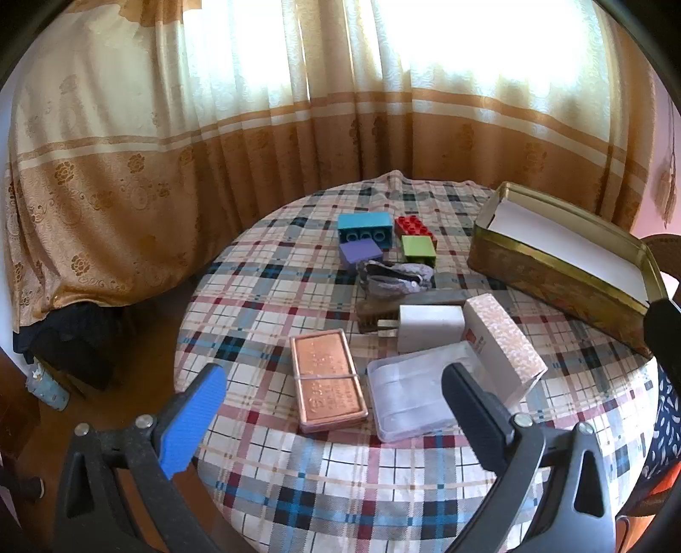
(1) Which direction, right or left, would you tug the pink-white carton at (505, 347) to get it nearer the middle of the image?
Solution: left
(2) Pushing the pink-white carton at (505, 347) rightward: does that bring it nearer the image centre?
Solution: no
